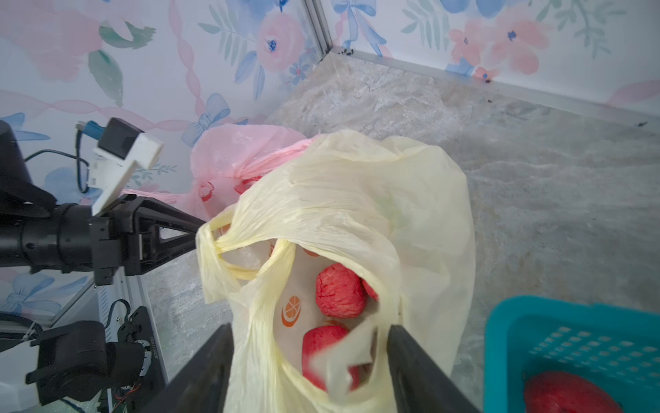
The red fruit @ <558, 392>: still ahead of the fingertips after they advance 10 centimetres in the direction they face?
no
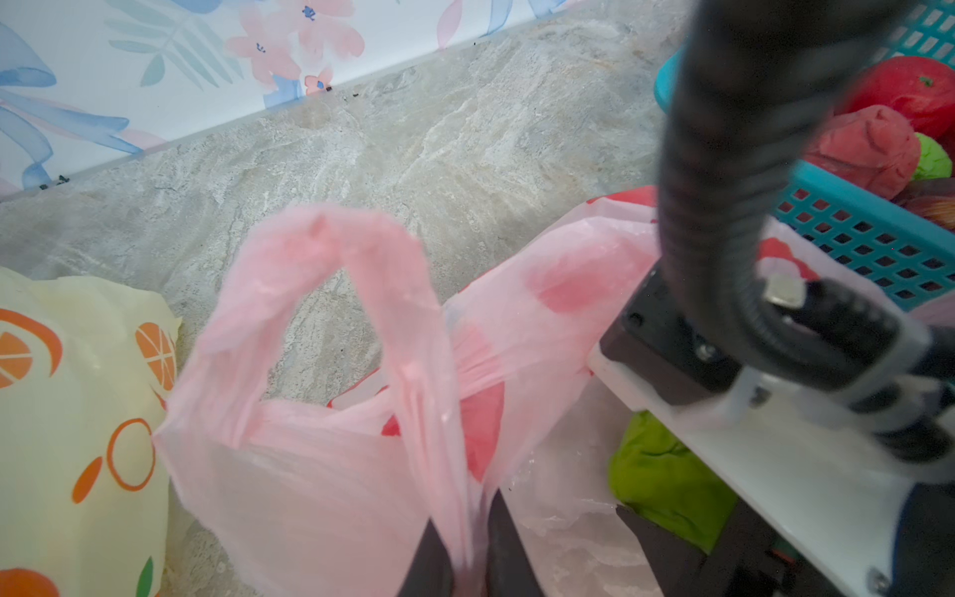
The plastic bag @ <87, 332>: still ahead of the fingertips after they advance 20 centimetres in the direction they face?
no
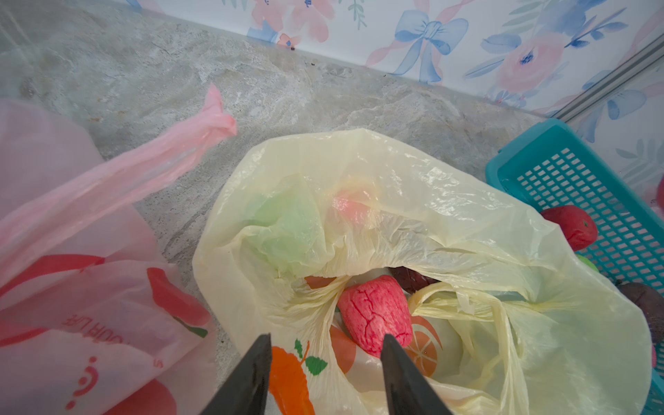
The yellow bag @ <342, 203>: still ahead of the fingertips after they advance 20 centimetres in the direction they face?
no
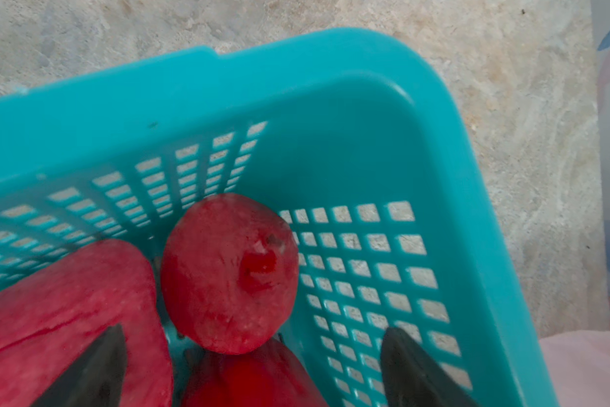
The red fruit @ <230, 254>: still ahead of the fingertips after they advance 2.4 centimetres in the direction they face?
yes
